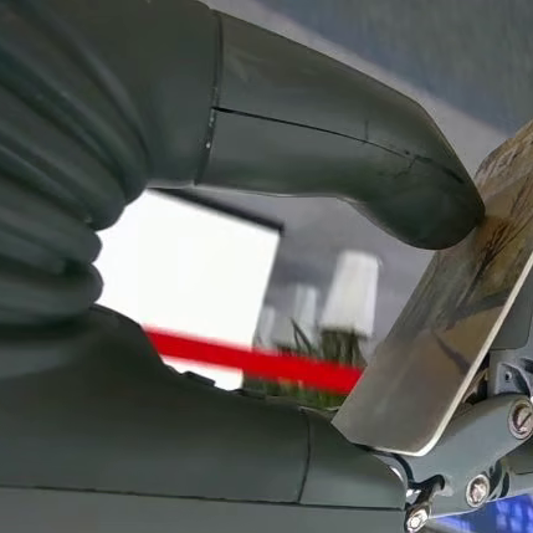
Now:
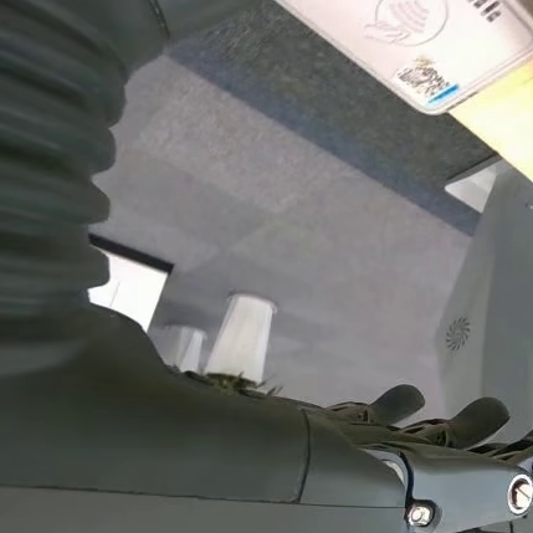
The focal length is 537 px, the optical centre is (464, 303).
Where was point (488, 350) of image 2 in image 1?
out of view
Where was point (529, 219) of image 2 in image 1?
out of view
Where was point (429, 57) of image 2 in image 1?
out of view
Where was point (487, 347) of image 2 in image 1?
out of view
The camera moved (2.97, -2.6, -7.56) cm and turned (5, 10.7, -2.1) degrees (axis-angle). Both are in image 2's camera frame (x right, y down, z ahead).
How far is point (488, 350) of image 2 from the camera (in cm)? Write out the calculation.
Match in image 1: out of view, so can't triangulate
Depth by eye ≈ 132.0 cm
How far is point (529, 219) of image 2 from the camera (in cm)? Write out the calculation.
Match in image 1: out of view, so can't triangulate
Depth by eye ≈ 152.0 cm
